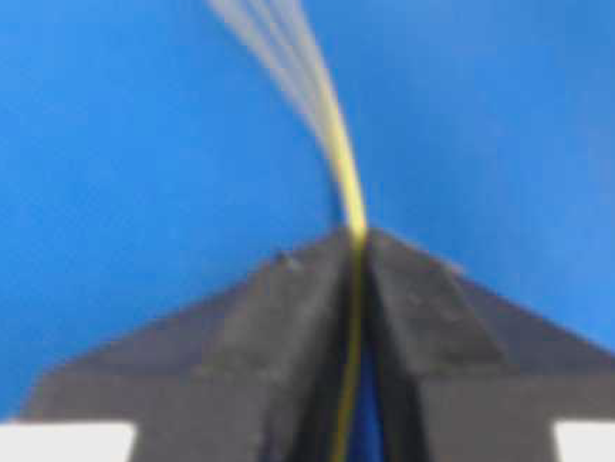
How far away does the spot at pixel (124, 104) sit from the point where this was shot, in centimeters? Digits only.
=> 14.1
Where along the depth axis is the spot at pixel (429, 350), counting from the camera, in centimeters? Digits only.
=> 8.8
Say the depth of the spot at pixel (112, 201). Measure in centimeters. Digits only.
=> 13.7
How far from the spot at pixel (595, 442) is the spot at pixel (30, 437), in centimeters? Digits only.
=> 4.3
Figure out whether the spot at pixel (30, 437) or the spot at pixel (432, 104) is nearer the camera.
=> spot at pixel (30, 437)
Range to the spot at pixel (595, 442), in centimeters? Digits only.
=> 6.8
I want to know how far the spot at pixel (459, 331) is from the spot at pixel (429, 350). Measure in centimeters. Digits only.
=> 0.7
